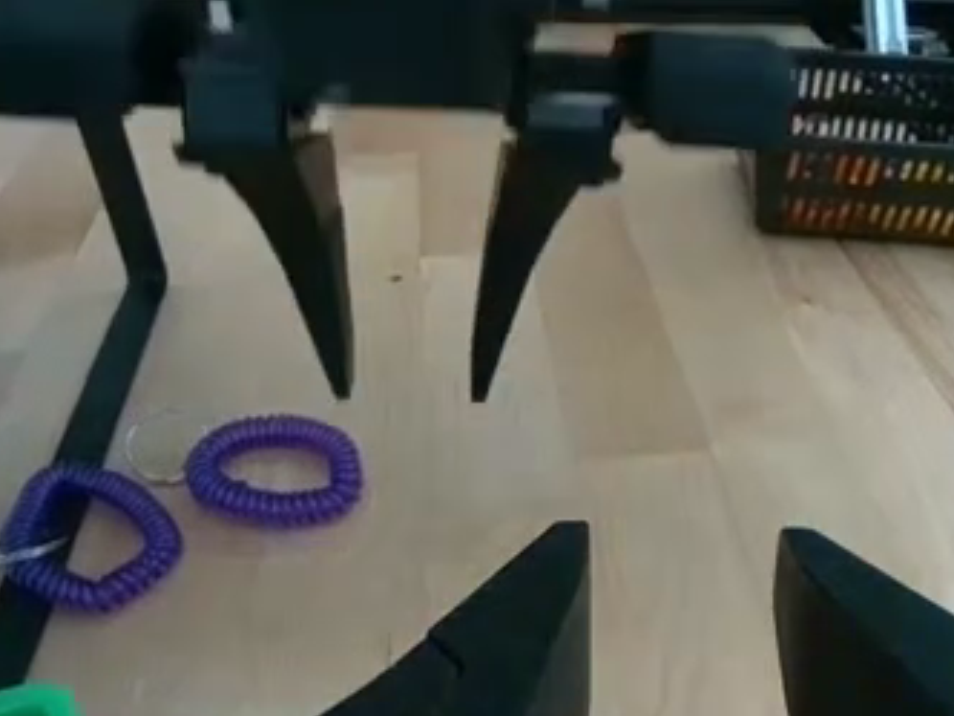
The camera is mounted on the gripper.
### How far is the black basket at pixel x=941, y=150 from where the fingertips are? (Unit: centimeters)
About 33.7 cm.

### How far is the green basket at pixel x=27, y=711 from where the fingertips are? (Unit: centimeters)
About 12.8 cm.

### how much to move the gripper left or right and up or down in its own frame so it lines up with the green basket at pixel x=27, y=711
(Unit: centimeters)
Left by 11.0 cm; down by 5.3 cm.

